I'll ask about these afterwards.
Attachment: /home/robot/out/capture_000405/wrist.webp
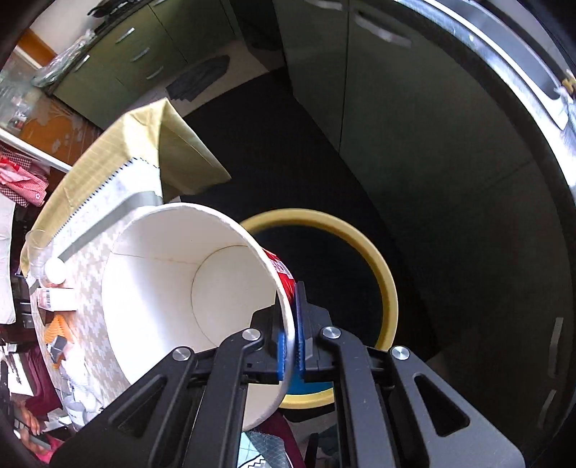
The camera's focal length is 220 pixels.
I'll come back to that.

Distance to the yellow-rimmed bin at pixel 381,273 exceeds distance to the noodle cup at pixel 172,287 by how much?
4.4 centimetres.
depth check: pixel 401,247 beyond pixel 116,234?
Yes.
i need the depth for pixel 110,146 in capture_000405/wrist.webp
23.2 centimetres.
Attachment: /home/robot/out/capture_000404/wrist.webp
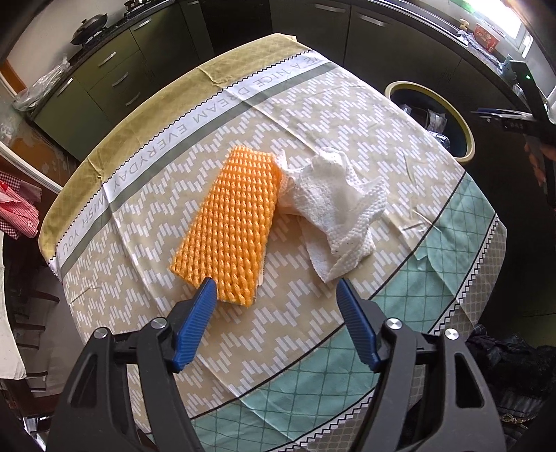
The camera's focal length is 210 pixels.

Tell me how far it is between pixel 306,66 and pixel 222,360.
43.9 centimetres.
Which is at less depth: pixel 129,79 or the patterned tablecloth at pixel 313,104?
The patterned tablecloth at pixel 313,104.
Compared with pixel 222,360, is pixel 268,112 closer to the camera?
No.
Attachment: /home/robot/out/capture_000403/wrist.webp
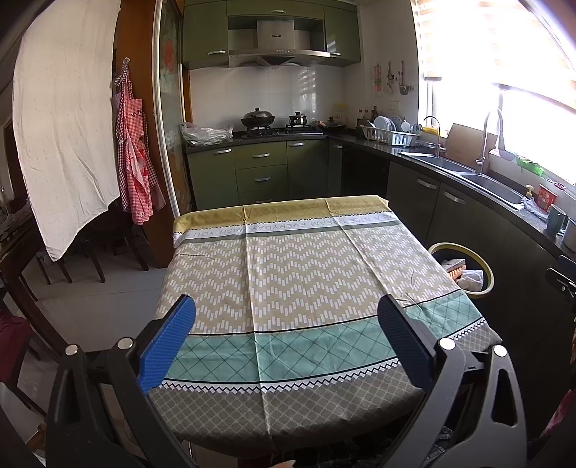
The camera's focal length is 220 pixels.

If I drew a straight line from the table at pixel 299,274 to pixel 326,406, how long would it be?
25.6 centimetres.
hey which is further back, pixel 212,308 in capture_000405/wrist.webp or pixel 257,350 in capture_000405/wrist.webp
Pixel 212,308 in capture_000405/wrist.webp.
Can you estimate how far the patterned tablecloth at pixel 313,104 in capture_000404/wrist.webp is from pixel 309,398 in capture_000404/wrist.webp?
35.5 centimetres.
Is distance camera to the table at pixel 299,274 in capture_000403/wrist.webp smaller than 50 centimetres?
Yes.
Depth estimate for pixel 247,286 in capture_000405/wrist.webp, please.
17.0 centimetres.
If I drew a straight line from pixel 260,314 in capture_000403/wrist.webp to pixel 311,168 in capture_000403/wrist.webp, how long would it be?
184.8 centimetres.
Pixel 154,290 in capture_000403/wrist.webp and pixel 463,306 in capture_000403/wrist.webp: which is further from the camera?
Pixel 154,290 in capture_000403/wrist.webp.
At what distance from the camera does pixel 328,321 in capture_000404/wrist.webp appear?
18.2 centimetres.
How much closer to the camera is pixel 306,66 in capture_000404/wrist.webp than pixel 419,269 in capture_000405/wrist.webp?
36.2 centimetres.
